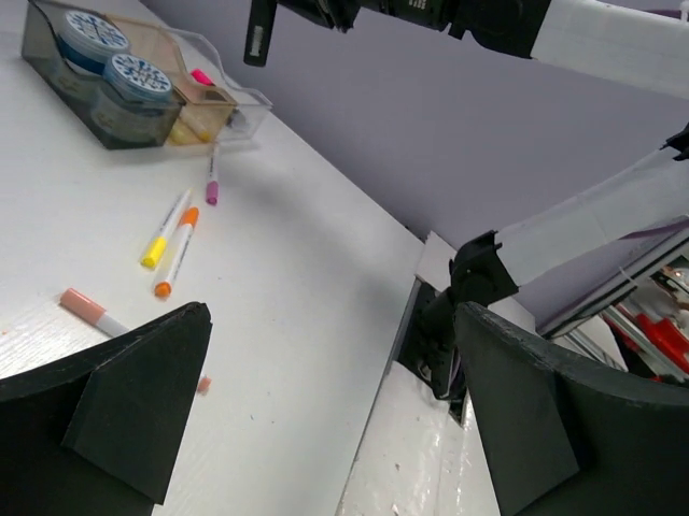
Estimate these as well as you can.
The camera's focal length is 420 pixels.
**If the hand keeps moving straight where it points, how far until the fingertips are level with the pink cap seen at (x=211, y=188)? Roughly is fine.**
Approx. 29cm.

**do i go right to grab the pink cap seen at (x=211, y=188)?**
No.

